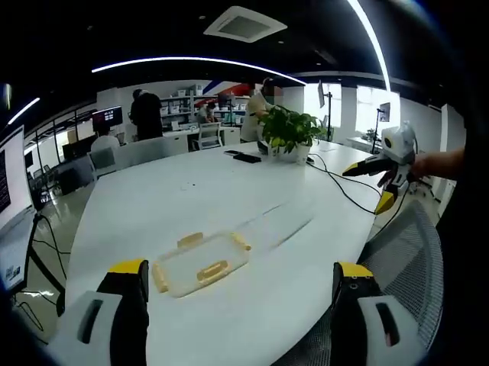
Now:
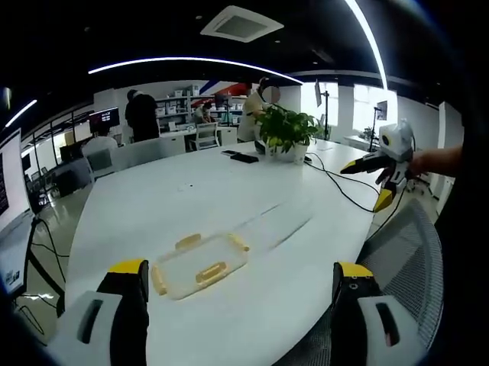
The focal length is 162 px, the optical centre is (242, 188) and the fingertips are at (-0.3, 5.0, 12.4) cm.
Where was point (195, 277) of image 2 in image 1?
[197, 275]
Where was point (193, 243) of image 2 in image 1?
[195, 242]
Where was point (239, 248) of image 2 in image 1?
[241, 247]
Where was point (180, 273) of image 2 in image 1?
[182, 271]
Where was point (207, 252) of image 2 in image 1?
[209, 251]
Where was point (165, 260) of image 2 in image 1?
[166, 258]
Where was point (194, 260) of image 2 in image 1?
[196, 258]
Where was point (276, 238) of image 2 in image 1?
[278, 237]
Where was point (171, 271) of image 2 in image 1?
[173, 269]
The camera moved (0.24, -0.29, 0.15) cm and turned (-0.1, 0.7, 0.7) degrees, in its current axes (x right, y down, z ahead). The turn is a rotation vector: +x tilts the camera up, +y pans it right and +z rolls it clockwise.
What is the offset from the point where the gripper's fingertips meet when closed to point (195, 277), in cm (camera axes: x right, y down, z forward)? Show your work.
Match in image 1: (197, 275)
Lens distortion: too large to triangulate
Depth by eye ≈ 22.8 cm
Right of the camera ≈ -7.5 cm
Down from the camera ≈ 14.6 cm
Offset = (right, down, depth) − fingertips = (-7.5, 14.6, 22.8) − (-0.3, 5.0, 12.4) = (-7.2, 9.6, 10.4) cm
Would closing now pinch that exact spot? no
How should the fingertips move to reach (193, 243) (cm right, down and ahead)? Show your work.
Match in image 1: (195, 242)
Lens distortion: small
With the camera's turn undone = (195, 242) rotated by (0.1, -0.7, -0.7) degrees = (194, 242)
Parallax in x = 194 − 193 = 1 px, too small to triangulate
Depth by eye ≈ 32.8 cm
Right of the camera ≈ -10.6 cm
Down from the camera ≈ 12.0 cm
Offset = (right, down, depth) − fingertips = (-10.6, 12.0, 32.8) − (-0.3, 5.0, 12.4) = (-10.3, 7.0, 20.4) cm
Would closing now pinch that exact spot? no
